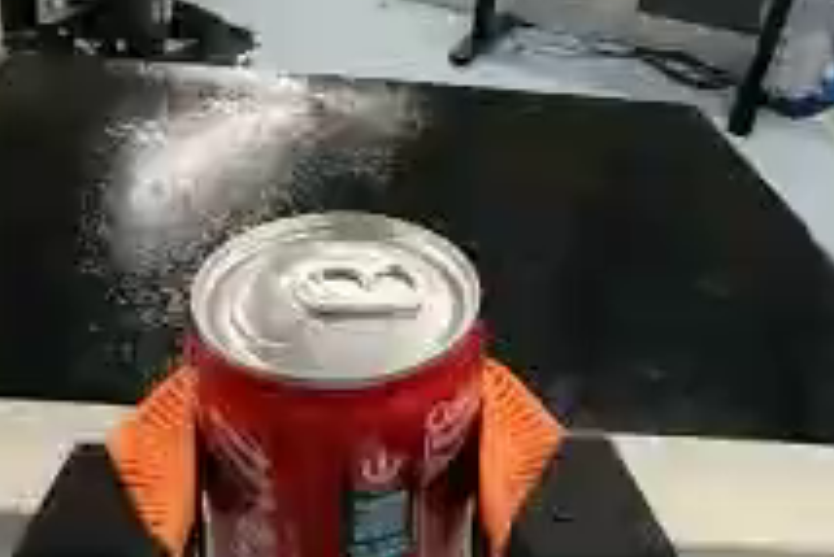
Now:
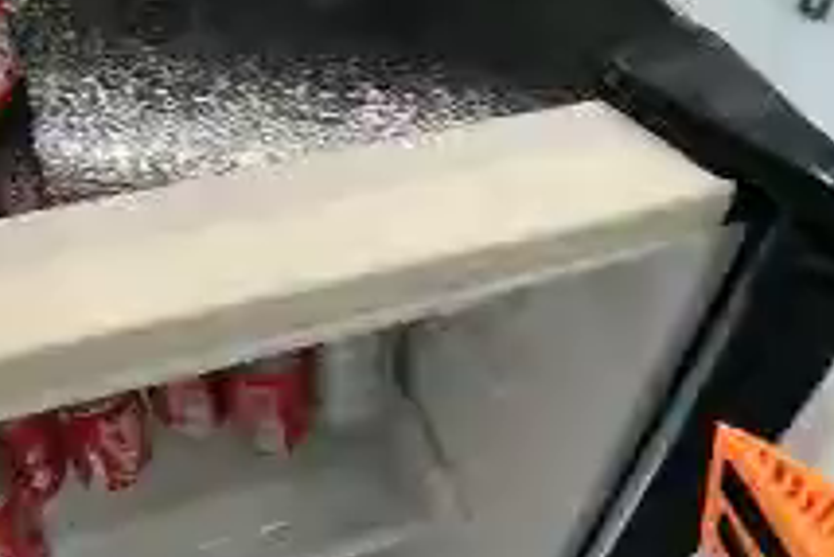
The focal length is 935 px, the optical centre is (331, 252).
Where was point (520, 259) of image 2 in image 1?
out of view
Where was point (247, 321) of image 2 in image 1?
out of view
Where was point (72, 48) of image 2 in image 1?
hidden
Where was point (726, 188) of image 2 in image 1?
out of view
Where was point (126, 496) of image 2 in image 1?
out of view
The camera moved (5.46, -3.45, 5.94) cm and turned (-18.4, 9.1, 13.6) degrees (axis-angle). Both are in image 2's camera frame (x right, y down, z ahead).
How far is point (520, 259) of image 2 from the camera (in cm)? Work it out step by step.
Match in image 1: out of view, so can't triangulate
Estimated depth ≈ 27.8 cm
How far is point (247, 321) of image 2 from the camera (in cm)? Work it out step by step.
Match in image 1: out of view, so can't triangulate
Estimated depth ≈ 26.0 cm
